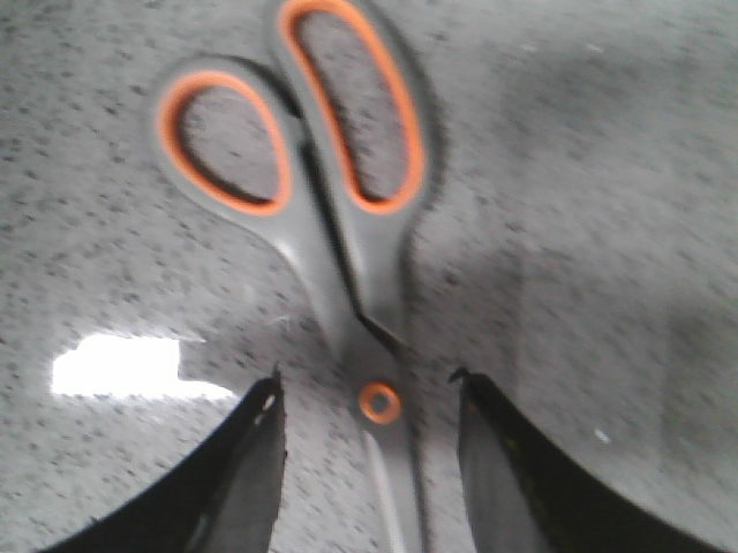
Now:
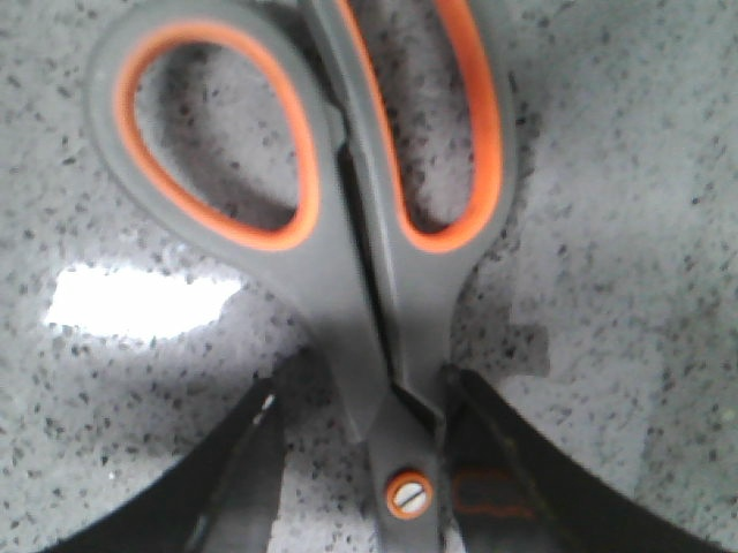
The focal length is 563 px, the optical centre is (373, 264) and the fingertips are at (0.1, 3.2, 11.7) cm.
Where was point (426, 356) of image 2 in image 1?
[381, 289]
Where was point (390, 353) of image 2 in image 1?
[352, 288]
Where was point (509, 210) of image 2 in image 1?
[431, 167]
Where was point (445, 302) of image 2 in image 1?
[394, 246]
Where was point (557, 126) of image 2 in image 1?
[462, 108]
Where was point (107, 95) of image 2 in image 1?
[154, 120]
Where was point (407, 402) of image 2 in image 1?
[371, 327]
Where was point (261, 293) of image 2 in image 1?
[259, 247]
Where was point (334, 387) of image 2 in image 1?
[319, 316]
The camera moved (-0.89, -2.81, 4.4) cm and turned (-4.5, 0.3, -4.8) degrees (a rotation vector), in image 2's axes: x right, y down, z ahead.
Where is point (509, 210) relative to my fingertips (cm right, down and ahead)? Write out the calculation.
In image 1: (431, 167)
Lens distortion: small
Without the rotation = (431, 167) rotated by (4.5, -0.3, 4.8) degrees = (439, 126)
Shift in y = 126 - 210 = -84 px
Pixels from centre = 126 - 264 = -138 px
Depth = (focal length × move down - pixels from centre × move ahead) / shift = (563 × (-2.81) - (-138) × 4.4) / (-84) = (-1582.03 - (-607.2)) / (-84) = -974.83 / (-84) = 11.6 cm
Right of the camera = (x - centre x) × depth / focal length = (509 - 373) × 11.6 / 563 = 2.8 cm
Down from the camera = (y - centre y) × depth / focal length = (210 - 264) × 11.6 / 563 = -1.1 cm
From the fingertips = (right, down, depth) - fingertips = (2.8, -1.1, 11.6) - (0.1, 3.2, 11.7) = (2.7, -4.3, -0.1) cm
Would the fingertips close on that exact spot? no
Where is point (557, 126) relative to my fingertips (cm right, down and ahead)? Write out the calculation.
In image 1: (462, 108)
Lens distortion: small
Without the rotation = (462, 108) rotated by (4.5, -0.3, 4.8) degrees = (476, 68)
Shift in x = 476 - 557 = -81 px
Pixels from centre = 476 - 373 = 103 px
Depth = (focal length × move right - pixels from centre × move ahead) / shift = (563 × (-0.89) - 103 × 4.4) / (-81) = (-501.07 - 453.2) / (-81) = -954.27 / (-81) = 11.8 cm
Right of the camera = (x - centre x) × depth / focal length = (557 - 373) × 11.8 / 563 = 3.9 cm
Down from the camera = (y - centre y) × depth / focal length = (126 - 264) × 11.8 / 563 = -2.9 cm
From the fingertips = (right, down, depth) - fingertips = (3.9, -2.9, 11.8) - (0.1, 3.2, 11.7) = (3.8, -6.1, 0.1) cm
Would the fingertips close on that exact spot? no
